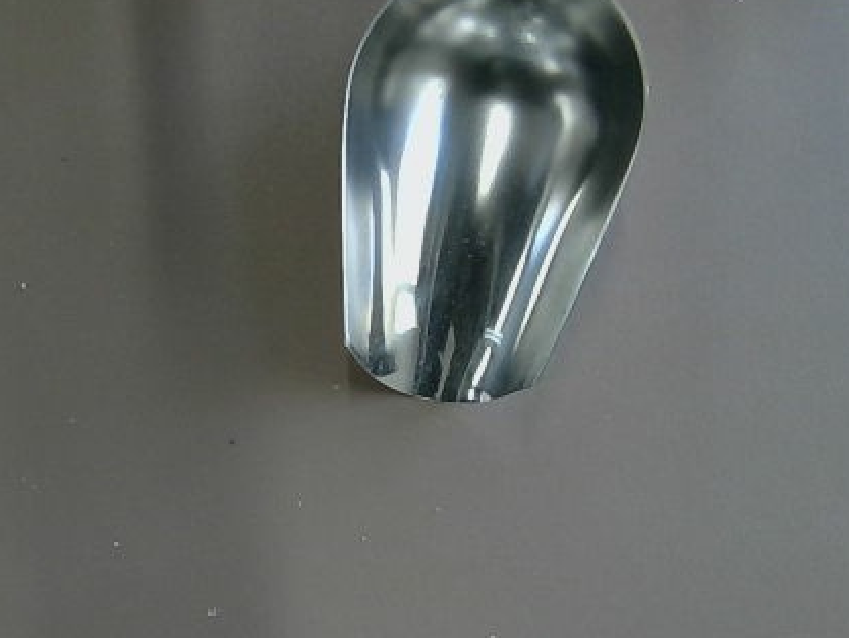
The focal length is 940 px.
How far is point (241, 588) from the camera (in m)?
0.345
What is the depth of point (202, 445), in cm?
34.6
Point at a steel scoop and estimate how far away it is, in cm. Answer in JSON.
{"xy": [495, 78], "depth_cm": 31.3}
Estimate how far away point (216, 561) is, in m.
0.345
